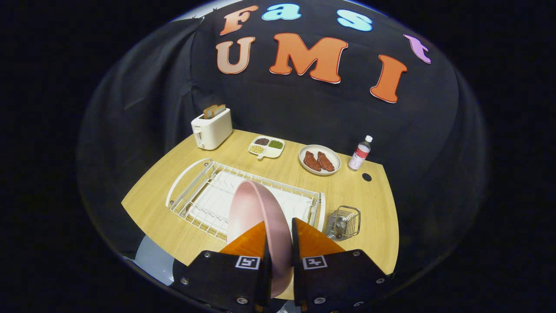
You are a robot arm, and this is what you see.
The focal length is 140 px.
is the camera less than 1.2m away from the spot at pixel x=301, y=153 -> Yes
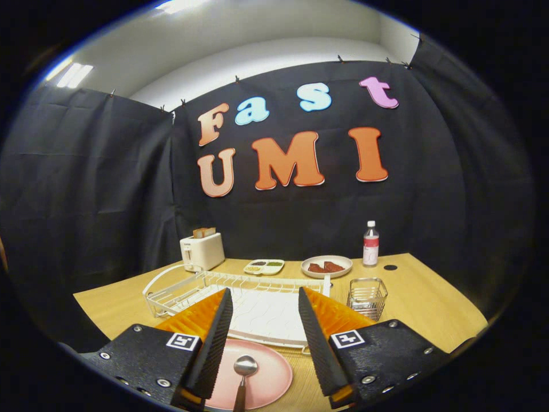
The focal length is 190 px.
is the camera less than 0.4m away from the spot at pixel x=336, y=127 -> No
